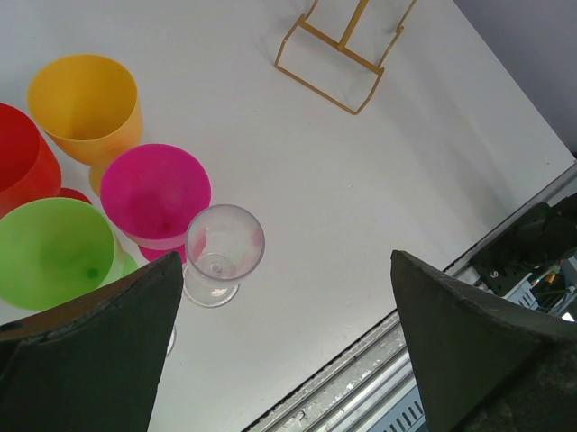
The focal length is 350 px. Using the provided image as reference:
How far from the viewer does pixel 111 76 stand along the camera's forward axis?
313 mm

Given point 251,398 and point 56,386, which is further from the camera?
point 251,398

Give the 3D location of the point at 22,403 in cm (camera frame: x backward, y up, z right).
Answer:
(-6.3, -3.4, -4.8)

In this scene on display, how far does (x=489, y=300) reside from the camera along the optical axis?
9.1 cm

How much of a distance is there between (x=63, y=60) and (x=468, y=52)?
686 millimetres

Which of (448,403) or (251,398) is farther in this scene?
(251,398)

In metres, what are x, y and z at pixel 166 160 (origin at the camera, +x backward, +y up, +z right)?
(-0.305, 0.049, -0.109)

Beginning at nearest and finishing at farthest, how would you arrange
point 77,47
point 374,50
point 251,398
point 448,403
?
point 448,403
point 251,398
point 77,47
point 374,50

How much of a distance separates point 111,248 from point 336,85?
436mm

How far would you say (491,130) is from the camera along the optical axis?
629 millimetres

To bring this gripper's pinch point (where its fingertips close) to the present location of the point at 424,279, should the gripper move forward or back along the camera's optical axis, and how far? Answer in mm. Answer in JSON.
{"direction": "back", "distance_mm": 36}

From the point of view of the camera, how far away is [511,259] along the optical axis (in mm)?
540

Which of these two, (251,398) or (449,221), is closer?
(251,398)

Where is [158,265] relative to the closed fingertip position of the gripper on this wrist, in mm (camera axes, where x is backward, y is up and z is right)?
(23, 1, -46)

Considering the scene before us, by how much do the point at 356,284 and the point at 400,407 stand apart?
16.3cm

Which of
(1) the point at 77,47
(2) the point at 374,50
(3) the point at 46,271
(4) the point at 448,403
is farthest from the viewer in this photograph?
(2) the point at 374,50

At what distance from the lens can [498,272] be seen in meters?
0.530

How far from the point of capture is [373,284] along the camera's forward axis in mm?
482

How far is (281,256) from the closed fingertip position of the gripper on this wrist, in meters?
0.313

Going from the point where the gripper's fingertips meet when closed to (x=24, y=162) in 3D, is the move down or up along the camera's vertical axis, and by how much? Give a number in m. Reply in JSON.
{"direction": "up", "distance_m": 0.067}

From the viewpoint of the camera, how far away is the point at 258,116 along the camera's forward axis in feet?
1.680

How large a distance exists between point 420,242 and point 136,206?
0.391m

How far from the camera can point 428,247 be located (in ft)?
1.715

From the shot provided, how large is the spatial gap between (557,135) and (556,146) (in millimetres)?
79

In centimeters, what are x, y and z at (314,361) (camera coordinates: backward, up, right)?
(-43.2, -17.9, 2.8)

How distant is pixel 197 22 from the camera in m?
0.534

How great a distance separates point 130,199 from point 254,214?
0.575ft
